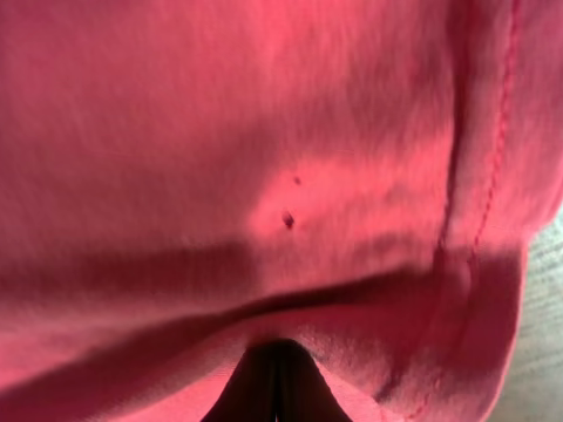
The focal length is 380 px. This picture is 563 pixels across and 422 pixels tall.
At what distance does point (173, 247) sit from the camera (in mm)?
79

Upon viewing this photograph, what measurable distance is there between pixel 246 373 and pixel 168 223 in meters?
0.03

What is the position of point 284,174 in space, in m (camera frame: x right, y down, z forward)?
(0.001, -0.007, 0.072)

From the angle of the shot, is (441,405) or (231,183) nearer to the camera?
(231,183)

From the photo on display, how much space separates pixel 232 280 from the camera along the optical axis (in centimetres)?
8.3

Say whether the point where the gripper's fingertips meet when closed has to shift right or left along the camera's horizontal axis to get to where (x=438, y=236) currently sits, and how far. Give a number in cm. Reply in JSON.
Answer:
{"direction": "right", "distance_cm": 3.4}

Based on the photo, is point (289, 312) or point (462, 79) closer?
point (462, 79)

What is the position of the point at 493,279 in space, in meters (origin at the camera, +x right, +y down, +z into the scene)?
(0.046, 0.015, 0.082)

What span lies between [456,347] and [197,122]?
78mm

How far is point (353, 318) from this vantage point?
8.8 centimetres

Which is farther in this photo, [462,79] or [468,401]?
[468,401]

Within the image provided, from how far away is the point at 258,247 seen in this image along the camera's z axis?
80 millimetres

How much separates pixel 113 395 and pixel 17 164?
6.7 cm

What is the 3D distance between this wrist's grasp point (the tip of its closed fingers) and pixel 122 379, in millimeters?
43

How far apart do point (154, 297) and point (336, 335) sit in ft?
0.14

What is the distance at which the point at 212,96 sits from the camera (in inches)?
2.61

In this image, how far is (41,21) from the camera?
0.06 metres

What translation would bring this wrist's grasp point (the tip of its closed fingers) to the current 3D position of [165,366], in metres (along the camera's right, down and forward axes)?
(-0.028, 0.005, 0.002)

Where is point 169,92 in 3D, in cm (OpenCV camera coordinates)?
(-2.0, -2.1, 6.6)

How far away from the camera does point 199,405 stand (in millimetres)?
105

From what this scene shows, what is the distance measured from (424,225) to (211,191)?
0.141ft

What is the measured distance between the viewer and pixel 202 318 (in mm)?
89

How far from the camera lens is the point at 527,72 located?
0.206 feet

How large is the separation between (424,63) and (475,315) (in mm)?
58
